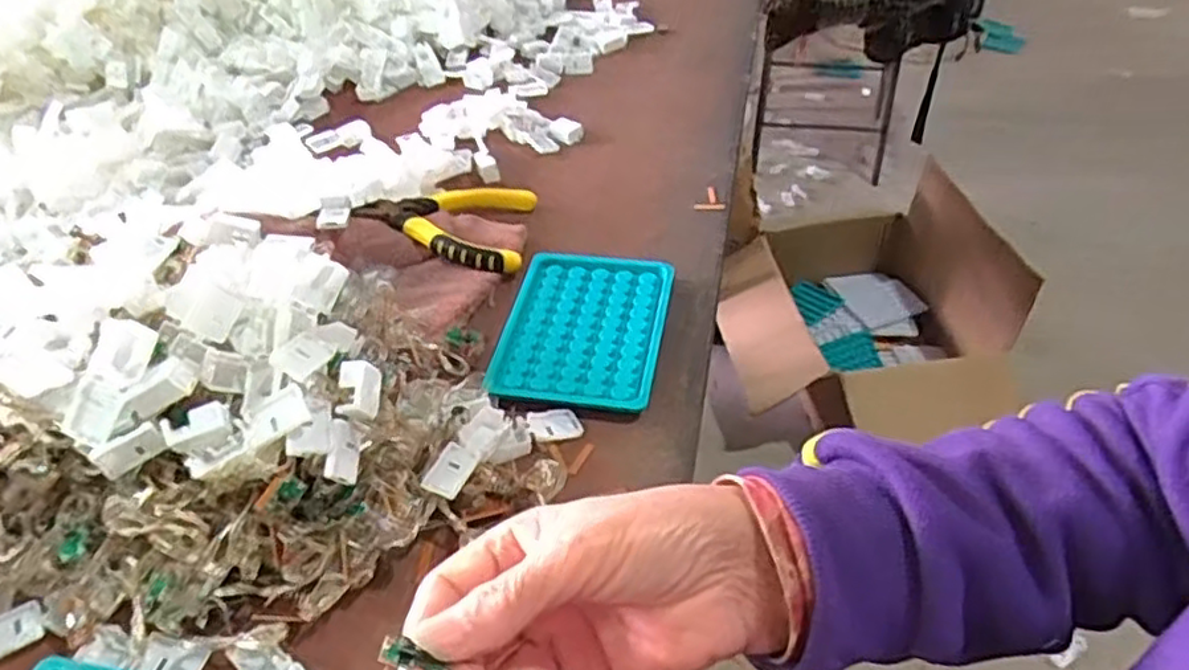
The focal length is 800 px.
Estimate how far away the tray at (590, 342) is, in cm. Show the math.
Opposite edges: (503, 324), (661, 342)
True span ≈ 9.8 cm
Span in the image = √((661 - 503)² + (342 - 324)²) = 159 px
Depth = focal length × true span / span in the image = 800 × 9.8 / 159 = 49.3 cm
